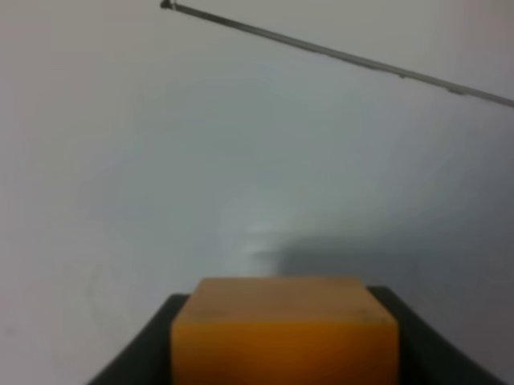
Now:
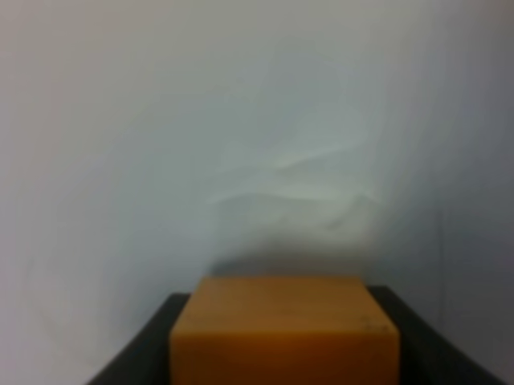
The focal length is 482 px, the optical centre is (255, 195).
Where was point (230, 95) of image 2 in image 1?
[288, 182]
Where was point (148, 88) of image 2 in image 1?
[230, 163]
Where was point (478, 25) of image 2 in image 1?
[467, 177]
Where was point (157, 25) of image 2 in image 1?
[247, 121]
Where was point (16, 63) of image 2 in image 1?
[135, 121]
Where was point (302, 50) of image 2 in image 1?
[345, 164]
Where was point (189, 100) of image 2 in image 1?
[258, 178]
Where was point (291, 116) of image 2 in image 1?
[328, 206]
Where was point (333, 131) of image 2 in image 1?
[356, 224]
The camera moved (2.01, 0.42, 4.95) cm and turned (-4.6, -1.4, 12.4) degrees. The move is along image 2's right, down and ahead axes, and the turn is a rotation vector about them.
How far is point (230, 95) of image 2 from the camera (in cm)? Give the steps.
Same point in image 1: (288, 182)
Lens distortion: small
With the camera's turn undone = (288, 182) rotated by (4.6, 1.4, -12.4) degrees = (292, 135)
Shift in x = 292 − 230 = 62 px
Pixels from centre = 292 − 255 = 37 px
Depth = (focal length × move right − pixels from centre × move ahead) / shift = (482 × 2.01 − 37 × 4.95) / 62 = (968.82 − 183.15) / 62 = 785.67 / 62 = 12.7 cm
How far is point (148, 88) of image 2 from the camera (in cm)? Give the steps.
Same point in image 1: (230, 163)
Lens distortion: small
With the camera's turn undone = (230, 163) rotated by (4.6, 1.4, -12.4) degrees = (231, 129)
Shift in x = 231 − 148 = 83 px
Pixels from centre = 231 − 255 = -24 px
Depth = (focal length × move right − pixels from centre × move ahead) / shift = (482 × 2.01 − (-24) × 4.95) / 83 = (968.82 − (-118.8)) / 83 = 1087.62 / 83 = 13.1 cm
